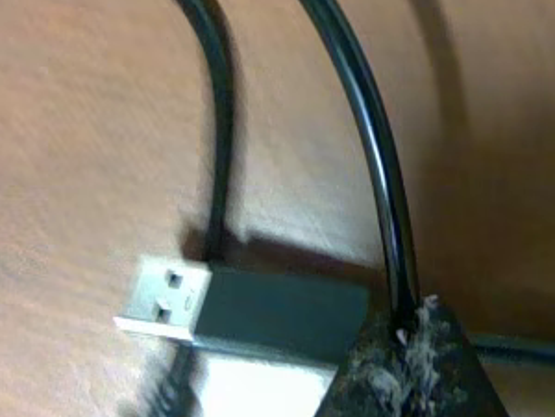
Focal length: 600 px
Give me the depth of point [217, 340]. 0.108 meters
Could you tell me how far apart point [161, 338] and point [217, 340] really are? 0.019 meters
Order point [246, 37] and point [12, 297] by distance to the camera: which is closest? point [246, 37]
How far into the scene is point [256, 282], counting from the camera? 0.109 meters
Camera distance of point [161, 338]? 0.123 meters
depth from camera for point [145, 32] 0.120 meters
Depth reading at point [126, 288]? 0.125 meters
